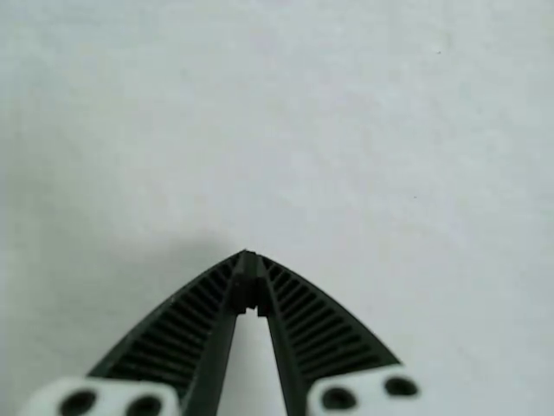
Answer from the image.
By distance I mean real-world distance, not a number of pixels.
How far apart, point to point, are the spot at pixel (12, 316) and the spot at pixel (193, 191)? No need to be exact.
My estimate is 8 centimetres.
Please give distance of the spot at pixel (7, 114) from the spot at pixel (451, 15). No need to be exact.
I get 18 centimetres.
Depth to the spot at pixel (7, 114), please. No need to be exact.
It's about 16 centimetres away.
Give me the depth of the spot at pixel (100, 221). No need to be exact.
Around 15 centimetres.
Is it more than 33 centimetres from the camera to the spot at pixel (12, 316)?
no
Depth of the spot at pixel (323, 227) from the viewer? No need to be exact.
About 15 centimetres from the camera.
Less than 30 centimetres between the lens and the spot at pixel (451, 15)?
yes
